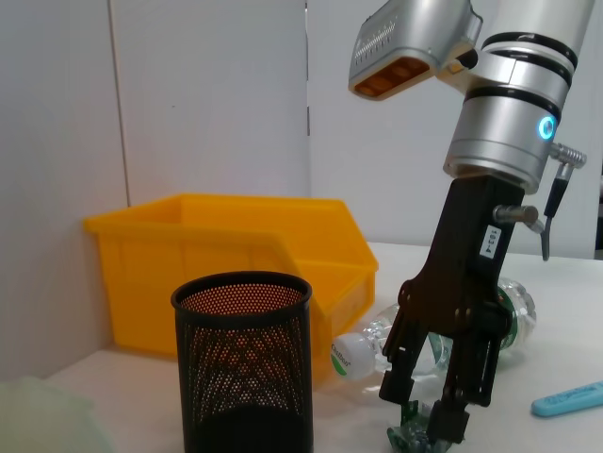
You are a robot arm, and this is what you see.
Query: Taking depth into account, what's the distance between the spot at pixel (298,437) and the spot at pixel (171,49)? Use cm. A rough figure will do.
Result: 40
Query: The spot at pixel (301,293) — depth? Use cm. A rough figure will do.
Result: 35
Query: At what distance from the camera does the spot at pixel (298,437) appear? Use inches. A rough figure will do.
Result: 13
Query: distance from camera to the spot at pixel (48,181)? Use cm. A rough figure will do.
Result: 45
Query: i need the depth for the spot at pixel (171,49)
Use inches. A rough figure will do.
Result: 23
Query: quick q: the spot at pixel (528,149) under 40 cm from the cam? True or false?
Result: true
